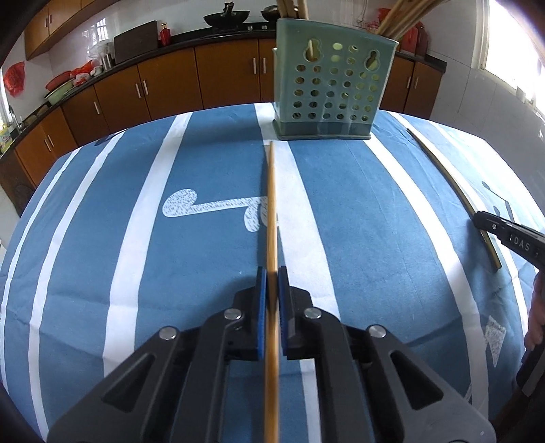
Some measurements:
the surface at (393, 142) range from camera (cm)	24.6
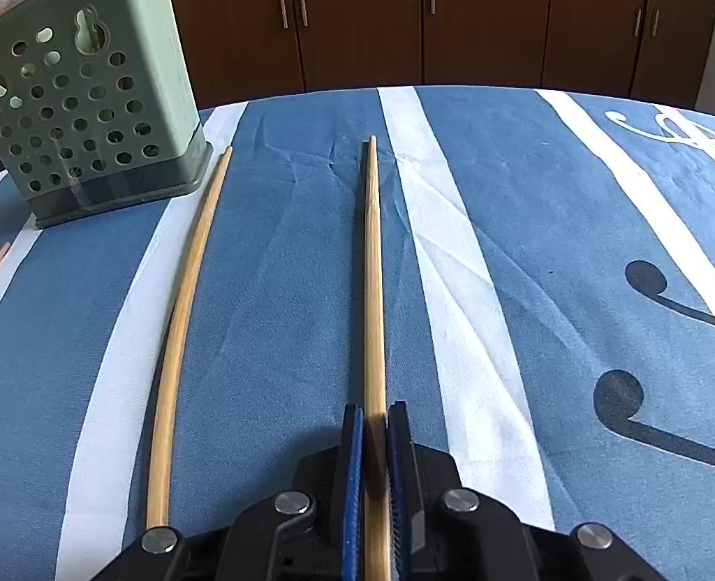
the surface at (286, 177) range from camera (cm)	23.1
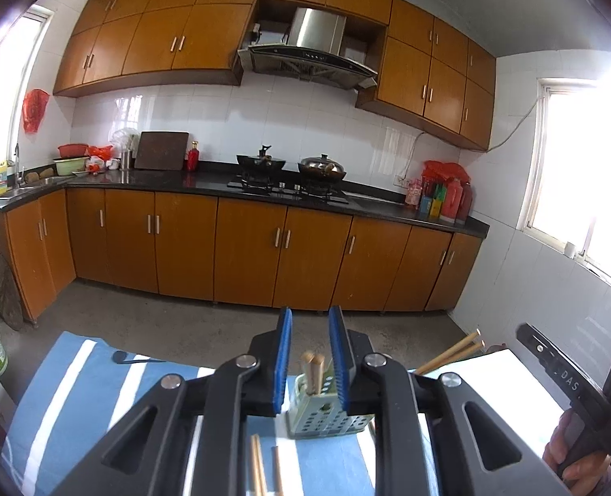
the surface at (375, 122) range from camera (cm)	174.3
